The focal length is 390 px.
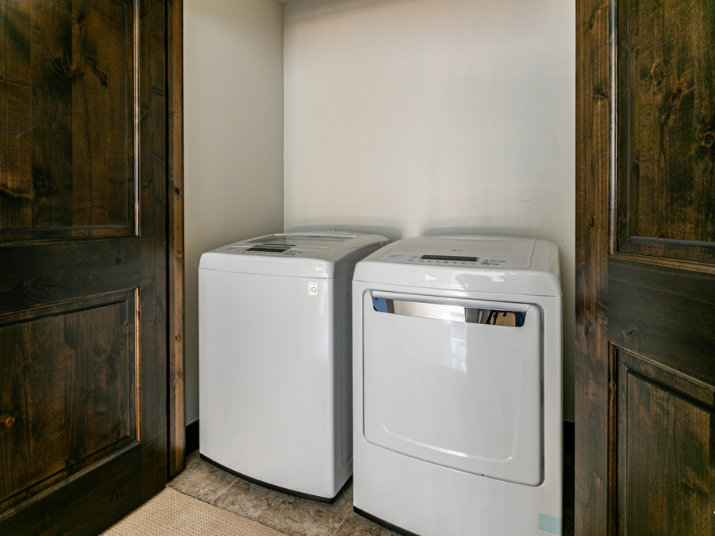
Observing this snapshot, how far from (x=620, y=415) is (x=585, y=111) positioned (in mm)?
721

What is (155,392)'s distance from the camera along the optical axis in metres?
1.57

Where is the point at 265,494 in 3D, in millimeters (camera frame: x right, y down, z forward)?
(-380, 937, 1610)

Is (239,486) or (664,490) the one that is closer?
(664,490)

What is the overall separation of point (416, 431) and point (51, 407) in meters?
1.18

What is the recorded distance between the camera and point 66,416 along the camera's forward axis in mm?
1262

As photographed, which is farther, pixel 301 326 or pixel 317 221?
pixel 317 221

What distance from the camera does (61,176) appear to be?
48.5 inches

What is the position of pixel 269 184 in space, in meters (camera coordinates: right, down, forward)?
(-0.52, -0.49, 2.31)

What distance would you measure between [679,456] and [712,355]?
0.22 meters

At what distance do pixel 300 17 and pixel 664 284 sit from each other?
237 cm

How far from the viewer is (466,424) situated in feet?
4.08

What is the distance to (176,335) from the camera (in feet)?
5.45

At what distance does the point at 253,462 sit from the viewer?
1594 mm

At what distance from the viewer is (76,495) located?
1287mm

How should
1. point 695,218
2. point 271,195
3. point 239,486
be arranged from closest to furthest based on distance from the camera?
1. point 695,218
2. point 239,486
3. point 271,195

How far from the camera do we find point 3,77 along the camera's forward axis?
1.07 metres

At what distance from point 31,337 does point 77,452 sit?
435 millimetres

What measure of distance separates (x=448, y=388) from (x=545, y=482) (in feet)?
1.24

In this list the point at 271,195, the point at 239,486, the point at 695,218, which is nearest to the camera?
the point at 695,218

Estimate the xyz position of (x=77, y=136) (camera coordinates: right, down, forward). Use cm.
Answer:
(-93, -44, 127)

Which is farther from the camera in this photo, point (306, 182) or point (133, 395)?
point (306, 182)

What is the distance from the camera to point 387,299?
53.4 inches
